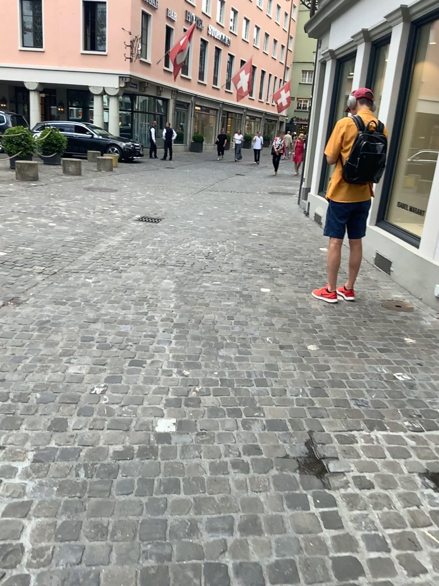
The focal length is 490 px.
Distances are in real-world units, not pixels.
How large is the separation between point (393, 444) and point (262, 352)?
107 centimetres

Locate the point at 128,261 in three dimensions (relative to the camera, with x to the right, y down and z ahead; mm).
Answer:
(-929, -262, 4996)

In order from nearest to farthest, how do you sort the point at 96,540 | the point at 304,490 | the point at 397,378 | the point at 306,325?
the point at 96,540
the point at 304,490
the point at 397,378
the point at 306,325

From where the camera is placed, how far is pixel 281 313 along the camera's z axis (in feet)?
12.6

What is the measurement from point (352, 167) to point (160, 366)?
85.5 inches

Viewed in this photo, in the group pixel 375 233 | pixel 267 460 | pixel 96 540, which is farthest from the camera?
pixel 375 233

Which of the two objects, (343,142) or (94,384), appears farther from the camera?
(343,142)

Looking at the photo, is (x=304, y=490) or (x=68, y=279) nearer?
(x=304, y=490)

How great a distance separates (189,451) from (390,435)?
37.8 inches

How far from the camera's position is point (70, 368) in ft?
9.11

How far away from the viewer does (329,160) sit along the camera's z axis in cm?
384

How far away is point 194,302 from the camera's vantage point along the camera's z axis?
3977 millimetres

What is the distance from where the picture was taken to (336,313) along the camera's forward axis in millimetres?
3908

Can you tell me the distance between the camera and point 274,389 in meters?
2.67

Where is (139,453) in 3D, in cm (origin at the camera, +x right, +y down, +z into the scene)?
(-34, 71, 209)

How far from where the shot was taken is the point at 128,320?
351 cm

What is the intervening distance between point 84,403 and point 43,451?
39 cm

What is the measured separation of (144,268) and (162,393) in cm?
242

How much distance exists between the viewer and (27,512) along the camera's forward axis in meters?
1.73

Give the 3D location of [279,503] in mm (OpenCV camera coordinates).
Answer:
(227, 817, 1836)

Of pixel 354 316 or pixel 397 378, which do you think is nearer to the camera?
pixel 397 378

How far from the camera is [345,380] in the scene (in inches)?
111

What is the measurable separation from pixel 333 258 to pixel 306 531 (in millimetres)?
2713
